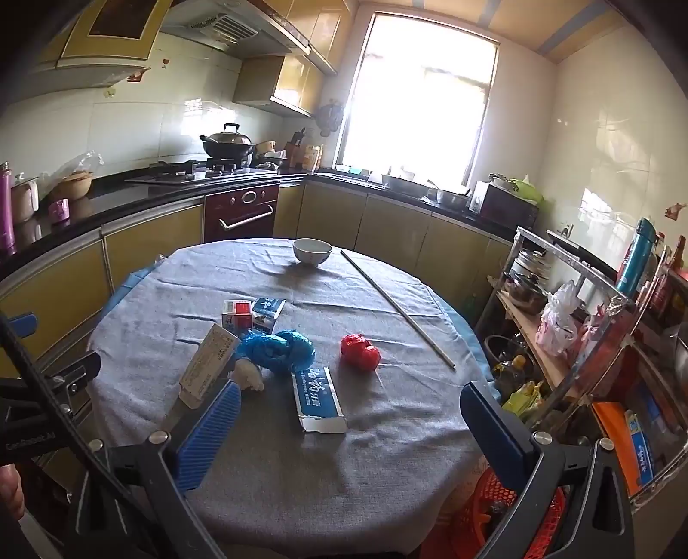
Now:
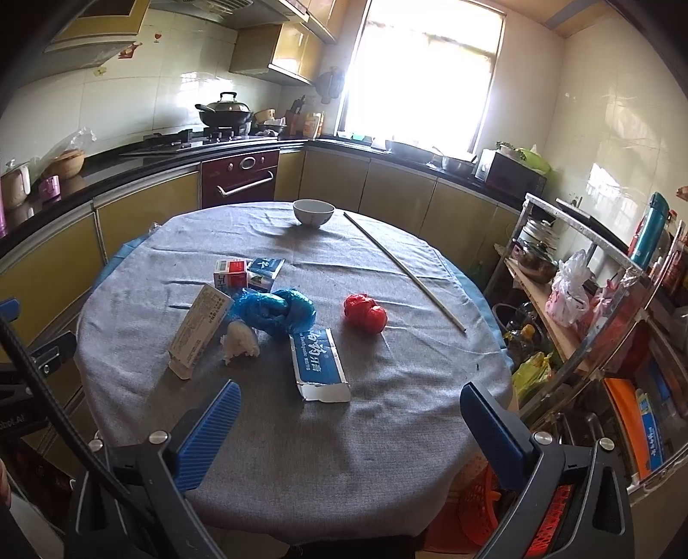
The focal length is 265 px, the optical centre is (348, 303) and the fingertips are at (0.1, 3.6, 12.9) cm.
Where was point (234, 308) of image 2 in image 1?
[241, 348]
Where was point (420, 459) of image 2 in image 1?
[410, 483]
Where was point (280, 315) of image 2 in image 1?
[283, 355]
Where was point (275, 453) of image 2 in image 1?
[280, 477]
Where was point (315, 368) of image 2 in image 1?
[315, 403]
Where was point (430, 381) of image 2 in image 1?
[420, 414]
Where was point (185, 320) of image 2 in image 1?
[195, 356]
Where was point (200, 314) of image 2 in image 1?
[210, 352]
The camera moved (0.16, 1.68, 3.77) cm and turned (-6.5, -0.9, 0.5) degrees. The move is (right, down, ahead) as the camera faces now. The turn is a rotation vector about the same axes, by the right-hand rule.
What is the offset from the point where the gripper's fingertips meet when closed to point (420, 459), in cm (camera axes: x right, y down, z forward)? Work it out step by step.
Same point in image 1: (410, 483)
Lens distortion: too large to triangulate
Depth ≈ 25.9 cm
Right of the camera ≈ 8.3 cm
Down from the camera ≈ 17.9 cm
From the fingertips = (right, down, depth) - fingertips = (8.3, 17.9, 25.9) - (0.1, 3.6, 12.9) = (8.2, 14.3, 13.0) cm
Would closing now pinch that exact spot? no
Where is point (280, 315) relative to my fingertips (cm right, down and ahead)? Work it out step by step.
Same point in image 1: (283, 355)
Lens distortion: too large to triangulate
Depth ≈ 33.2 cm
Right of the camera ≈ -8.7 cm
Down from the camera ≈ 1.6 cm
From the fingertips = (right, down, depth) - fingertips = (-8.7, 1.6, 33.2) - (0.1, 3.6, 12.9) = (-8.8, -2.0, 20.3) cm
Would closing now pinch that exact spot? no
